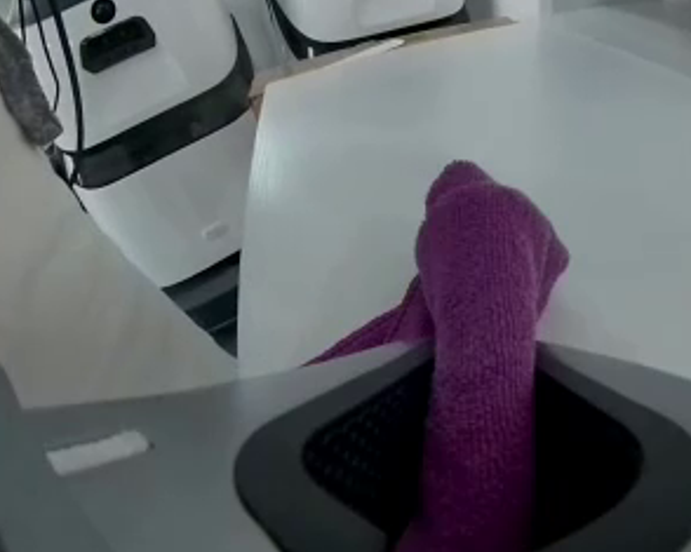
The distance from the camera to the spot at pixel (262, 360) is 15.9 centimetres.
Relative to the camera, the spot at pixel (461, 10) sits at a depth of 77.5 centimetres.
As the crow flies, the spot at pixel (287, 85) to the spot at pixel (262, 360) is 30.9 centimetres.
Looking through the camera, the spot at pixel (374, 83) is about 30.7 centimetres away.
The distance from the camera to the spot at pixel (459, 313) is 8.3 centimetres.
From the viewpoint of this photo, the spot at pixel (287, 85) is 36.1 centimetres away.
